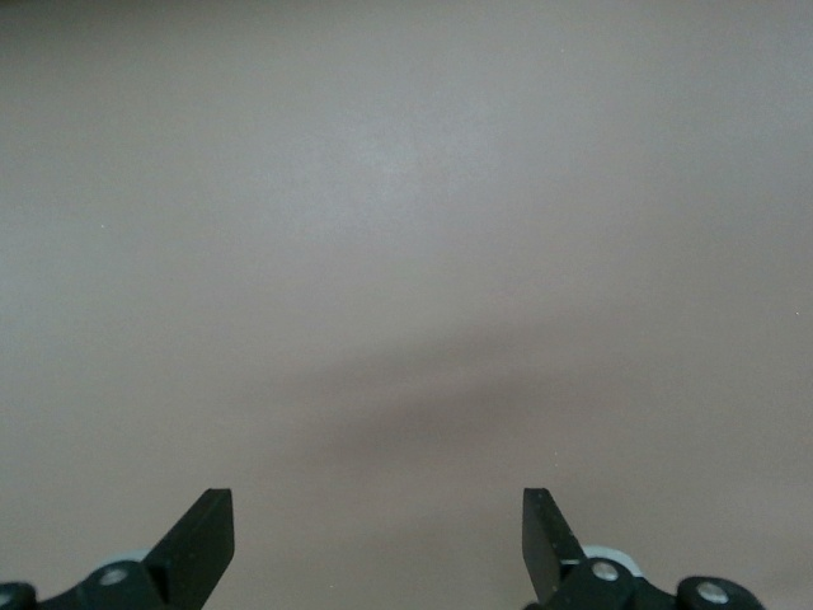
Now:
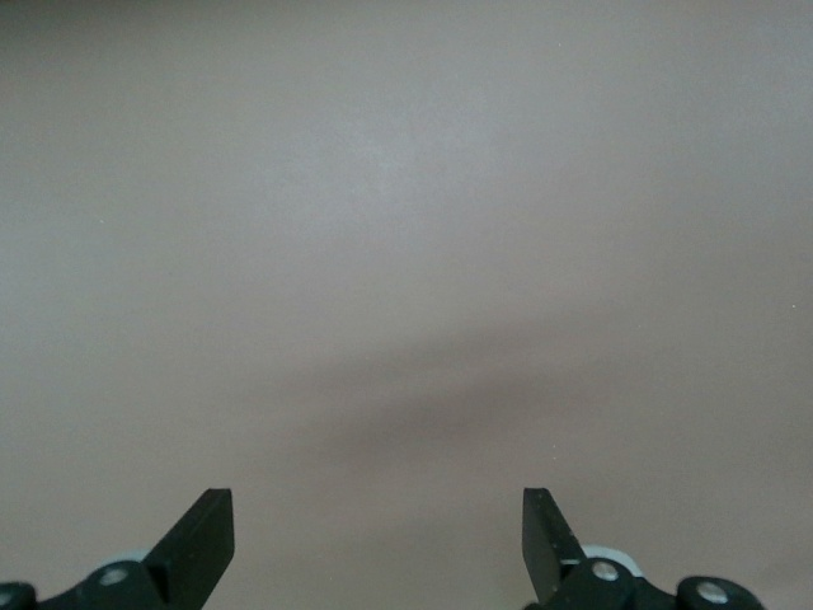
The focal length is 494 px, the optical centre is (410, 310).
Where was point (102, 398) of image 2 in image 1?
[103, 401]
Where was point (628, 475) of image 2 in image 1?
[628, 483]
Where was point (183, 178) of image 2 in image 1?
[186, 182]
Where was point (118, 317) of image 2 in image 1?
[120, 320]
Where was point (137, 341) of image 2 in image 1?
[139, 344]
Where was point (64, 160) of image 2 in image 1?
[67, 164]
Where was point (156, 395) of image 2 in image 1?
[157, 399]
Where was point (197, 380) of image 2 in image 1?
[198, 384]
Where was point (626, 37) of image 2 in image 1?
[630, 44]
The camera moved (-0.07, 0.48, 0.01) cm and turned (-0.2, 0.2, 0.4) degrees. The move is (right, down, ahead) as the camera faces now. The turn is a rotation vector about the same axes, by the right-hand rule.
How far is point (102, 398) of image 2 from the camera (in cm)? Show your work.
In image 1: (103, 401)
Lens distortion: small
Without the rotation = (103, 401) rotated by (0.2, -0.2, -0.4) degrees = (101, 402)
Shift in y = 402 - 398 = 4 px, too small to triangulate
Depth by eye ≈ 61.3 cm
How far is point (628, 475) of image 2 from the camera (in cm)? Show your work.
In image 1: (628, 483)
Lens distortion: small
Without the rotation = (628, 483) rotated by (0.2, -0.2, -0.4) degrees = (627, 479)
Shift in y = 479 - 475 = 4 px, too small to triangulate
Depth by eye ≈ 62.7 cm
